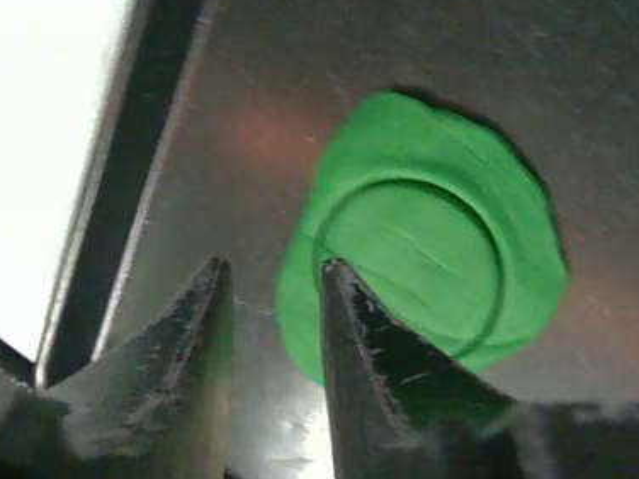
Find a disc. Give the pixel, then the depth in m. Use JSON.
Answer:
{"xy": [410, 252], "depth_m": 0.242}

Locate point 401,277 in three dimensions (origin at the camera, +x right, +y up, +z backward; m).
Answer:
(0.027, -0.012, -0.248)

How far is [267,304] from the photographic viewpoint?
0.285 metres

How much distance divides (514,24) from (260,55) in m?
0.084

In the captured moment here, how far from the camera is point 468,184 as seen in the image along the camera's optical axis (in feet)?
0.739

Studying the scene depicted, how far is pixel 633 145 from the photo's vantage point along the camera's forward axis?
0.674 feet

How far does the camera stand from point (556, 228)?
0.224 metres

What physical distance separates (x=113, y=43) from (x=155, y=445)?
22.4 centimetres

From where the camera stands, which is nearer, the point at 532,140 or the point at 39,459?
the point at 39,459

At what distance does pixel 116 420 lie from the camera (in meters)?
0.072

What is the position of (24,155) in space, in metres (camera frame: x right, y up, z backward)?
(-0.129, 0.037, -0.311)

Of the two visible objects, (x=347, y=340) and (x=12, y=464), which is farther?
(x=347, y=340)

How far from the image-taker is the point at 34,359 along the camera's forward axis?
0.365 metres

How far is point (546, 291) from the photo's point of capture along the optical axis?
23.0 cm

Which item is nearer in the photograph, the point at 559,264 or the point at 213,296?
the point at 213,296

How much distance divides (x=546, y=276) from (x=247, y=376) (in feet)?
0.436

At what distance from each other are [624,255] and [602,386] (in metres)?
0.046

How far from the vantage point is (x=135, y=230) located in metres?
0.299
